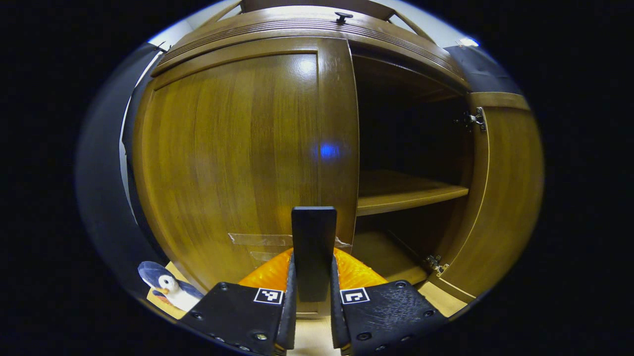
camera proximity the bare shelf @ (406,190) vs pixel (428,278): bare shelf @ (406,190)
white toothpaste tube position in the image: No white toothpaste tube visible
